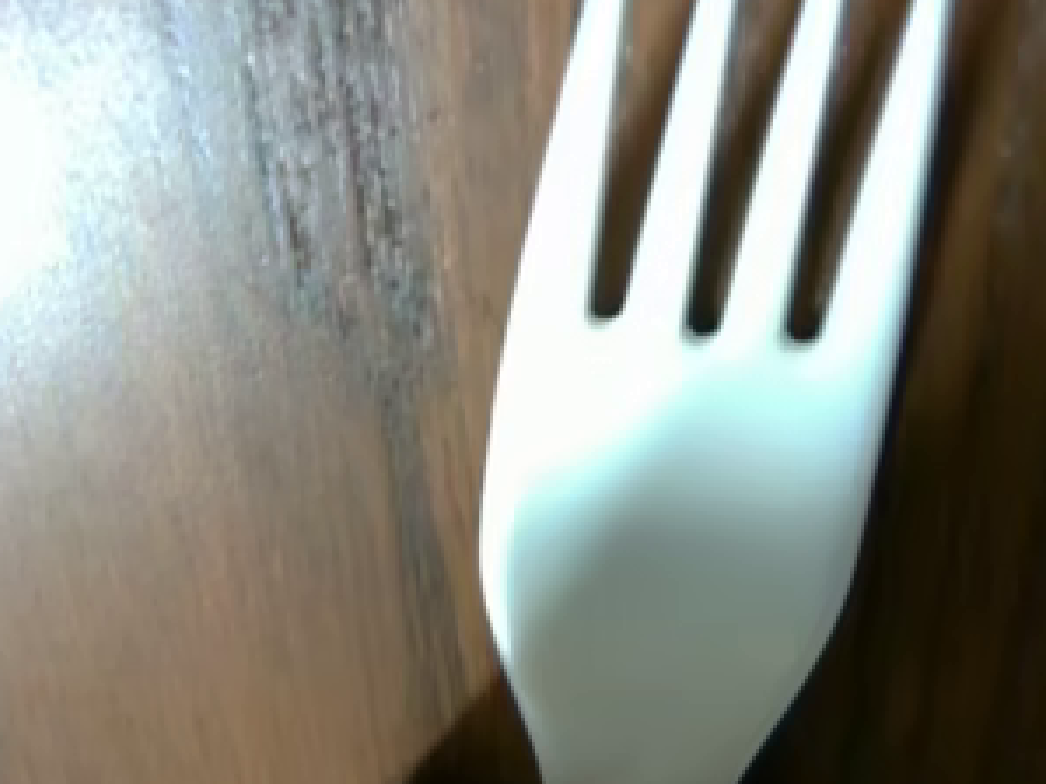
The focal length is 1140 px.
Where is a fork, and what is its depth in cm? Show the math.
Pixel: (676, 526)
Edge pixels: (482, 477), (858, 546)
Span in the image = sqrt((858 - 482)^2 + (546 - 477)^2) = 382 px
True span: about 2.5 cm
Depth = focal length * true span / span in the image = 1140 * 2.5 / 382 = 7.5 cm
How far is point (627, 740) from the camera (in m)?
0.080
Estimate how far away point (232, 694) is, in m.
0.090
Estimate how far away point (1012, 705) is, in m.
0.088
